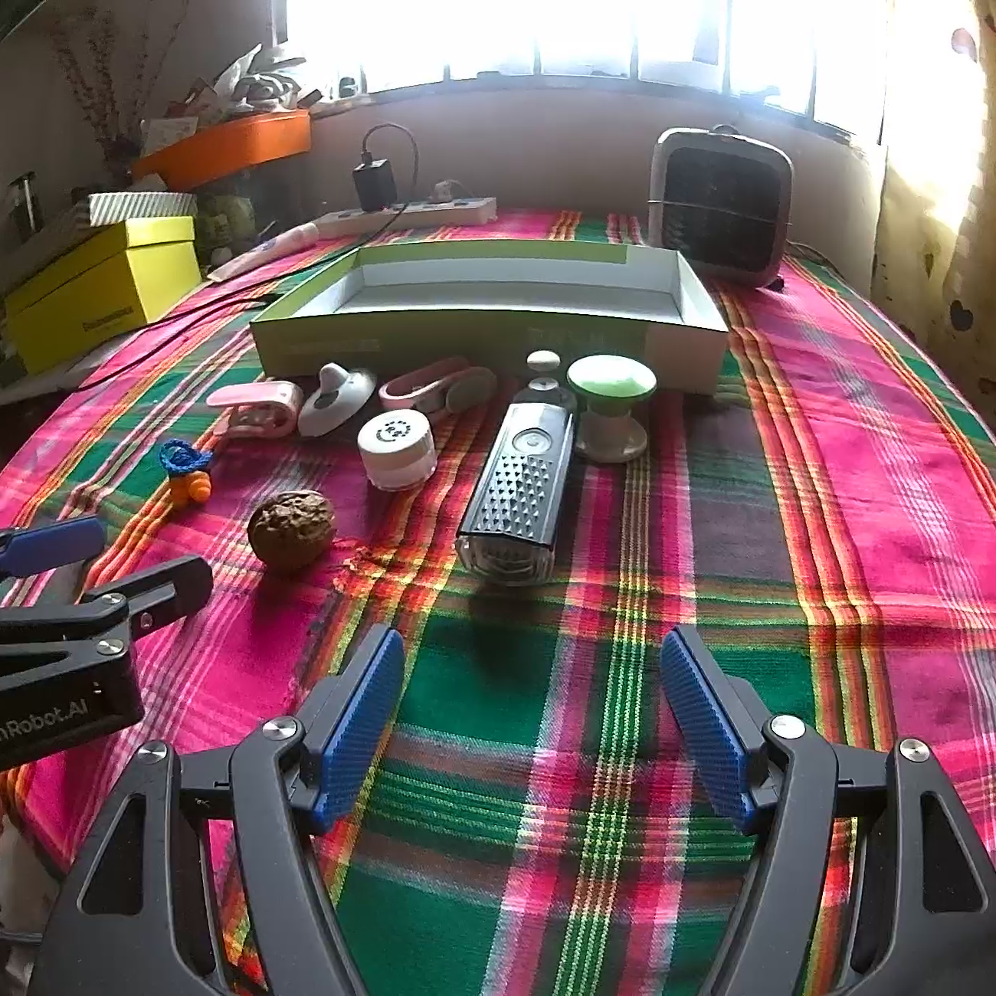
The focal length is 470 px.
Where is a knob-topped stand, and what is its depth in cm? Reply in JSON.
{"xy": [612, 405], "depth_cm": 16.3}
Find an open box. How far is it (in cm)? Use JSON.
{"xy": [489, 318], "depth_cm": 19.5}
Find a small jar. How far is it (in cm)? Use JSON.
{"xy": [394, 449], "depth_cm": 15.5}
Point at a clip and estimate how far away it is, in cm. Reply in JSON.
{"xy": [255, 405], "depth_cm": 19.0}
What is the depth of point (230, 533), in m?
0.154
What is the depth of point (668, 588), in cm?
13.8
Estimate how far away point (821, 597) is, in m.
0.132
